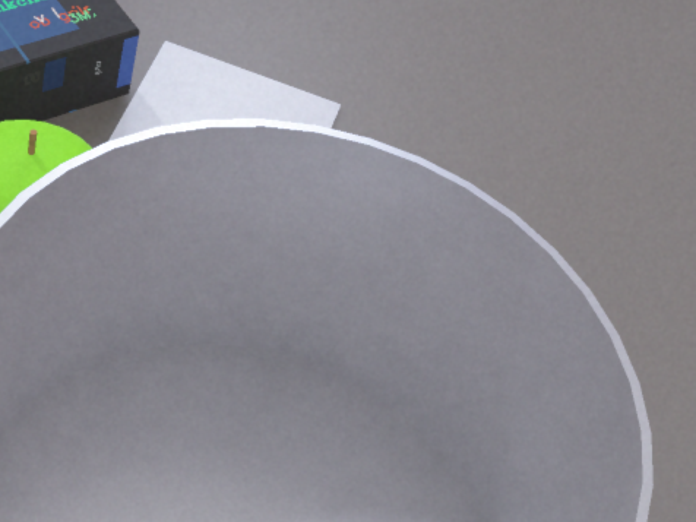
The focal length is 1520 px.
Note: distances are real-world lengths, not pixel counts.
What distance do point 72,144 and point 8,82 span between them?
6.9 centimetres

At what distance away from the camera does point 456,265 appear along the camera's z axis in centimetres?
50.1

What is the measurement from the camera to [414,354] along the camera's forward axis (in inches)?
21.11

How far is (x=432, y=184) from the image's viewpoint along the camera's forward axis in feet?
1.59

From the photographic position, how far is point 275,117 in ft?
2.12

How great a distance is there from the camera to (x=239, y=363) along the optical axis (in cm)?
55.5

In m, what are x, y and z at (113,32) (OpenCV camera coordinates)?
(-0.094, -0.091, 0.605)

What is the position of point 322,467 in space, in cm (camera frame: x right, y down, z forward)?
(-0.9, 7.3, 53.5)

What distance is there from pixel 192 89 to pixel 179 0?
0.197 feet

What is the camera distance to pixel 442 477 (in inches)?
21.42

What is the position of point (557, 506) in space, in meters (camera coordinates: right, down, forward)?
(0.066, 0.078, 0.485)

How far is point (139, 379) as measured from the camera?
0.54 metres

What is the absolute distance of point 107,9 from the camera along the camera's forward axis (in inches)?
24.13

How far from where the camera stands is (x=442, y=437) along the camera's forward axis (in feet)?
1.79
